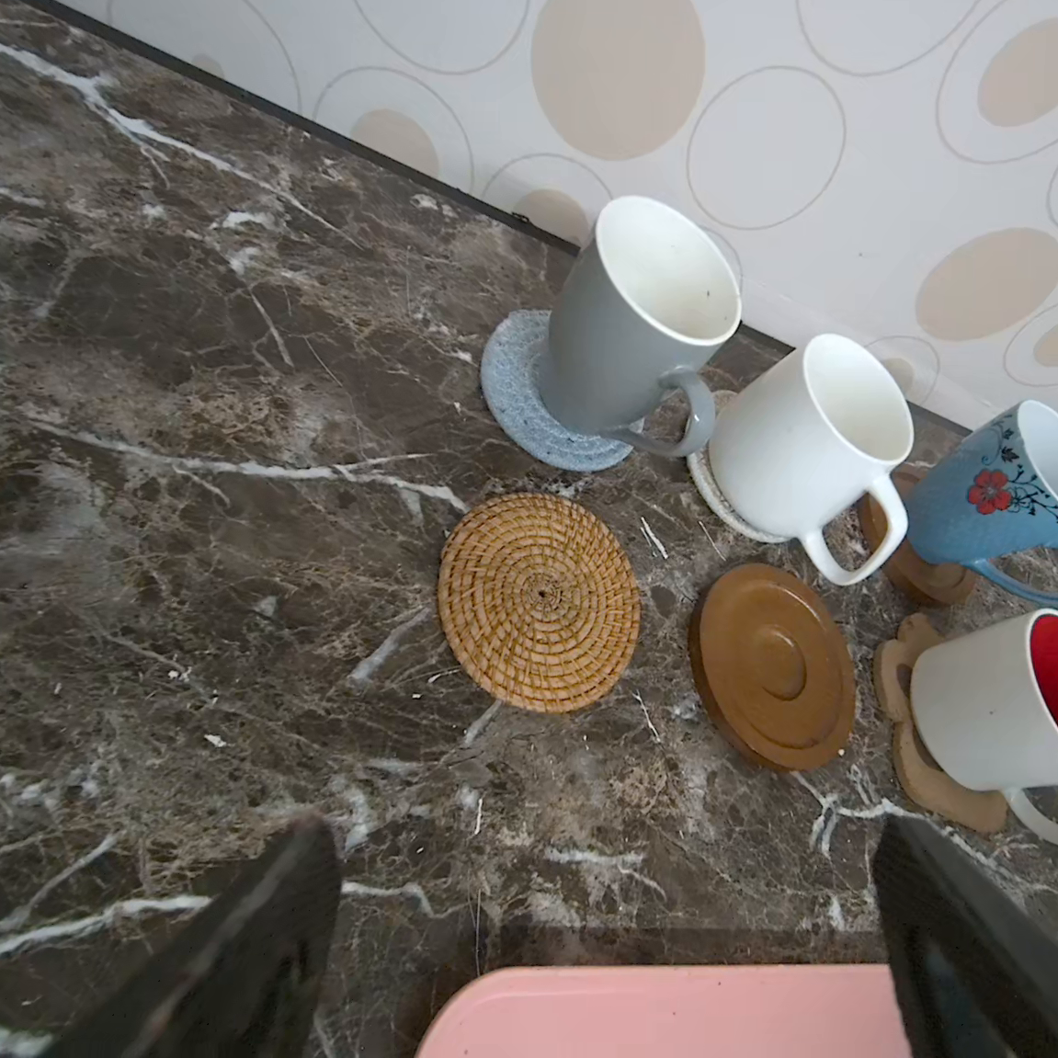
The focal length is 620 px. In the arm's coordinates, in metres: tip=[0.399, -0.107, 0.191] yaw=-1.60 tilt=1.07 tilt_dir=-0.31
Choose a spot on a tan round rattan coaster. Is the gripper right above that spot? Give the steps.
Tan round rattan coaster: pixel (539, 592)
Going straight down, the gripper lands at: (385, 892)
Gap right in the picture ~ 0.053 m
Gap up in the picture ~ 0.121 m
Picture right, in the arm's axes = (cos(yaw), sin(yaw)) = (cos(-1.60), sin(-1.60)) = (-0.029, -1.000)
Picture up, in the arm's axes = (-sin(yaw), cos(yaw)) = (1.000, -0.029)
Move = gap right * picture right + gap up * picture up = 0.053 * (-0.029, -1.000) + 0.121 * (1.000, -0.029) = (0.119, -0.057) m
Goal = tip + move = (0.399, -0.107) + (0.119, -0.057) = (0.518, -0.164) m
Distance to move = sqrt(0.119**2 + (-0.057)**2) = 0.132 m
Lined up (within 0.02 m)? 0.132 >= 0.02, so no
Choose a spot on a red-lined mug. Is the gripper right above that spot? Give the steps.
Red-lined mug: pixel (1017, 696)
Going straight down, the gripper lands at: (385, 892)
Gap right in the picture ~ 0.295 m
Gap up in the picture ~ 0.082 m
Picture right, in the arm's axes = (cos(yaw), sin(yaw)) = (cos(-1.60), sin(-1.60)) = (-0.029, -1.000)
Picture up, in the arm's axes = (-sin(yaw), cos(yaw)) = (1.000, -0.029)
Move = gap right * picture right + gap up * picture up = 0.295 * (-0.029, -1.000) + 0.082 * (1.000, -0.029) = (0.073, -0.297) m
Goal = tip + move = (0.399, -0.107) + (0.073, -0.297) = (0.472, -0.404) m
Distance to move = sqrt(0.073**2 + (-0.297)**2) = 0.306 m
Lined up (within 0.02 m)? 0.306 >= 0.02, so no
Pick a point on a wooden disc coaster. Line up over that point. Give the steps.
Wooden disc coaster: pixel (980, 811)
Going straight down, the gripper lands at: (385, 892)
Gap right in the picture ~ 0.349 m
Gap up in the picture ~ 0.039 m
Picture right, in the arm's axes = (cos(yaw), sin(yaw)) = (cos(-1.60), sin(-1.60)) = (-0.029, -1.000)
Picture up, in the arm's axes = (-sin(yaw), cos(yaw)) = (1.000, -0.029)
Move = gap right * picture right + gap up * picture up = 0.349 * (-0.029, -1.000) + 0.039 * (1.000, -0.029) = (0.029, -0.350) m
Goal = tip + move = (0.399, -0.107) + (0.029, -0.350) = (0.428, -0.457) m
Distance to move = sqrt(0.029**2 + (-0.350)**2) = 0.351 m
Lined up already (within 0.02 m)? 0.351 >= 0.02, so no
